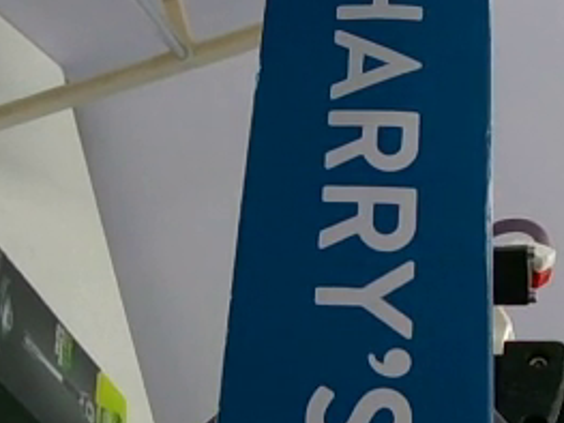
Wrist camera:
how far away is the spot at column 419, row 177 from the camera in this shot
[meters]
0.111 meters
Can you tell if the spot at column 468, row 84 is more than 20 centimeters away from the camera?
no
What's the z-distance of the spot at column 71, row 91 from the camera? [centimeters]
63.0 centimeters
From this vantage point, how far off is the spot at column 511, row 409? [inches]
10.2 inches
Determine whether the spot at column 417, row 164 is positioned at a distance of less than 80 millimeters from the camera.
no
